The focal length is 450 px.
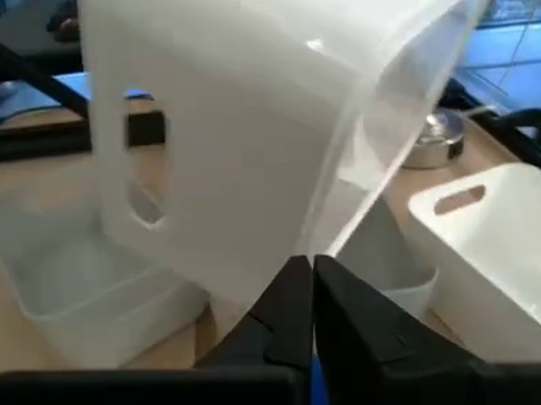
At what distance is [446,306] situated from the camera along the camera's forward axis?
0.35m

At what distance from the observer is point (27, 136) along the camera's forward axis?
2.168ft

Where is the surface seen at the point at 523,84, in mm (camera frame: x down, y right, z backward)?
(-793, 1696, -2999)

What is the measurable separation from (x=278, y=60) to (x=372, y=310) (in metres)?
0.10

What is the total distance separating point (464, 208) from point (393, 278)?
0.292 ft

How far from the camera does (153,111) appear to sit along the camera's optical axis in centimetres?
73.1

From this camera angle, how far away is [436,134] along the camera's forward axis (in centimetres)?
55.1

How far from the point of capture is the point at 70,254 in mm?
456

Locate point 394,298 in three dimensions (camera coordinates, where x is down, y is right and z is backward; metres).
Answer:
(0.061, 0.080, -0.291)

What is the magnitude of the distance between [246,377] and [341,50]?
131 millimetres

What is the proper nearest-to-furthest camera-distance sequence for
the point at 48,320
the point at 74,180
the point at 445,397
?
the point at 445,397, the point at 48,320, the point at 74,180

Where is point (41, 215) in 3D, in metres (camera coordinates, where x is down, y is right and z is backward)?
(0.013, -0.227, -0.446)

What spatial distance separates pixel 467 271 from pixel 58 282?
1.168 feet

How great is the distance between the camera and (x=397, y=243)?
0.38 metres

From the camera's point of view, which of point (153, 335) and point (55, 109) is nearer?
point (153, 335)

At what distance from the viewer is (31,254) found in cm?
44.9

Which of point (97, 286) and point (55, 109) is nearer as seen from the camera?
point (97, 286)

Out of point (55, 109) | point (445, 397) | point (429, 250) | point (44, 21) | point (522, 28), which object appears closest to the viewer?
point (445, 397)

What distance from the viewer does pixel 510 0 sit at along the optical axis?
344.9 centimetres

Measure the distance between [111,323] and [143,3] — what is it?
0.23m

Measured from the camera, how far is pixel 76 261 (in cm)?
44.8

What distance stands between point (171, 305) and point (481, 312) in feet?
0.74

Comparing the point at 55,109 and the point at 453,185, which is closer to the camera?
the point at 453,185
